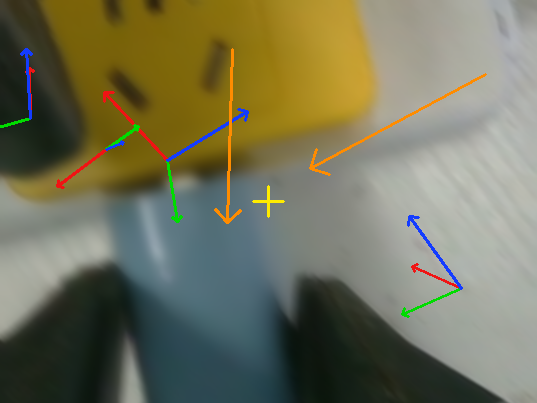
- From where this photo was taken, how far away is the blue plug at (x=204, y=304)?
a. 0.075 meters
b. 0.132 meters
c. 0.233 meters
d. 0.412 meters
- b.
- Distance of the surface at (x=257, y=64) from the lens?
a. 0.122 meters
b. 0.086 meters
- a.
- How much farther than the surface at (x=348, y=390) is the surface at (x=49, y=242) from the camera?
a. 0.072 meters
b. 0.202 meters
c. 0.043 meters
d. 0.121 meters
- d.
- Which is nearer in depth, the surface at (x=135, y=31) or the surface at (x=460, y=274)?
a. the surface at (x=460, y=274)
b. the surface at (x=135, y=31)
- b.
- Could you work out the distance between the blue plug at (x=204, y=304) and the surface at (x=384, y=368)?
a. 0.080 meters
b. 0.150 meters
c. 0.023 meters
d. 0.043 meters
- d.
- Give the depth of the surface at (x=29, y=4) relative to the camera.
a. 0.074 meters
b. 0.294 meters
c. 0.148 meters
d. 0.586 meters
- a.
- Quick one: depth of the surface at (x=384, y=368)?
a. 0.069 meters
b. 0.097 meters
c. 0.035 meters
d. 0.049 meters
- b.
